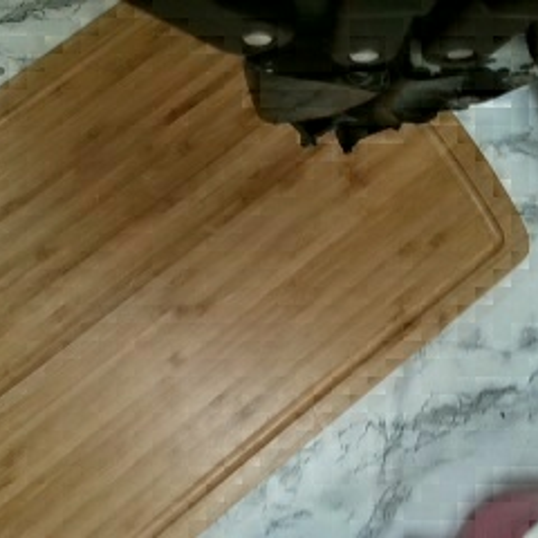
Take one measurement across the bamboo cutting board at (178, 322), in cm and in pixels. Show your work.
Physical size ≈ 29.2 cm
Edge pixels: (9, 86), (279, 464)
Size in pixels = √((279 - 9)² + (464 - 86)²) = 465 px
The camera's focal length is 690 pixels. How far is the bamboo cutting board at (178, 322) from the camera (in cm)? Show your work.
Distance = focal length × physical size / size in pixels = 690 × 29.2 / 465 = 43.3 cm
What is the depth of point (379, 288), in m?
0.433
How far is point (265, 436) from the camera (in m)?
0.417
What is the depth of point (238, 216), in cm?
43.6
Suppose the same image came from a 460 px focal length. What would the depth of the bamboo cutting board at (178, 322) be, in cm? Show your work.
Distance = focal length × physical size / size in pixels = 460 × 29.2 / 465 = 28.9 cm
